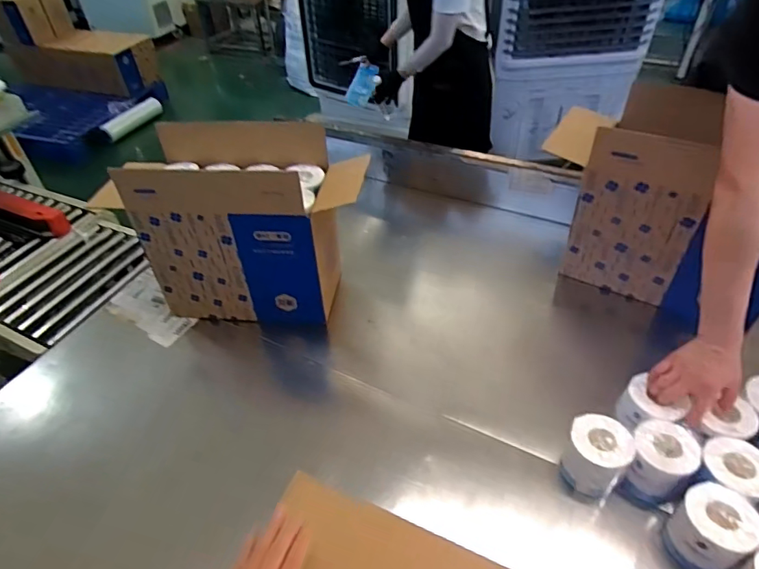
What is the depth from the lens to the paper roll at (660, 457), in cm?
86.6
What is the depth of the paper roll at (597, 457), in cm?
89.6
